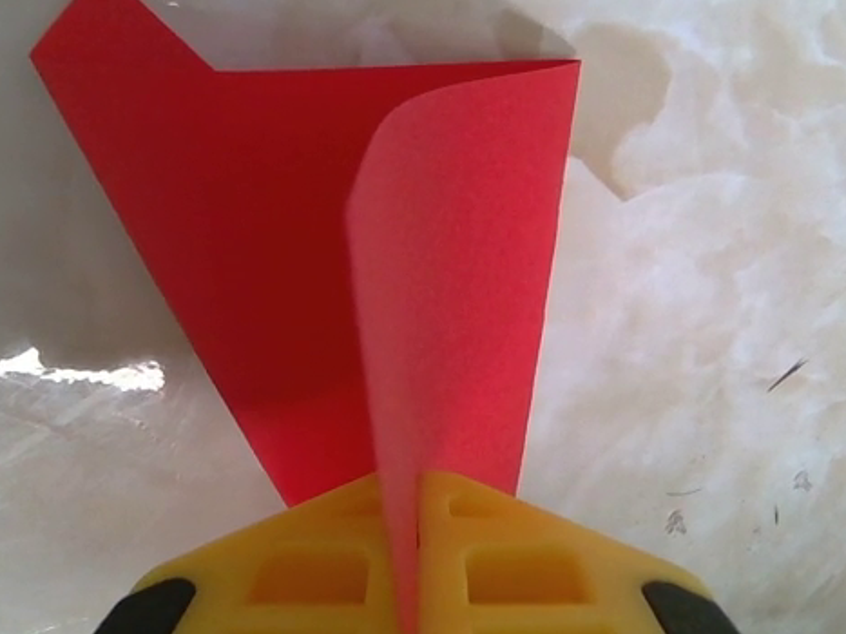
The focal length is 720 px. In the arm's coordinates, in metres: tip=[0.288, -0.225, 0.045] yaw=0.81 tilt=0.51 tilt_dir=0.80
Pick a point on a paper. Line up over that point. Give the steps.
Paper: at (343, 229)
Spot straight below the gripper: (342, 397)
Error right in the picture ≈ 0.003 m
Error up in the picture ≈ 0.028 m
Picture right, in the arm's axes = (cos(yaw), sin(yaw)) = (cos(0.81), sin(0.81)) = (0.689, 0.724)
Picture up, in the arm's axes = (-sin(yaw), cos(yaw)) = (-0.724, 0.689)
Move = error right × picture right + error up × picture up = 0.003 × (0.689, 0.724) + 0.028 × (-0.724, 0.689) = (-0.018, 0.021) m
Target = tip + move = (0.288, -0.225) + (-0.018, 0.021) = (0.270, -0.204) m
Length of the move = √((-0.018)² + 0.021²) = 0.028 m
Lined up to begin with (within 0.02 m)? 0.028 ≥ 0.02, so no
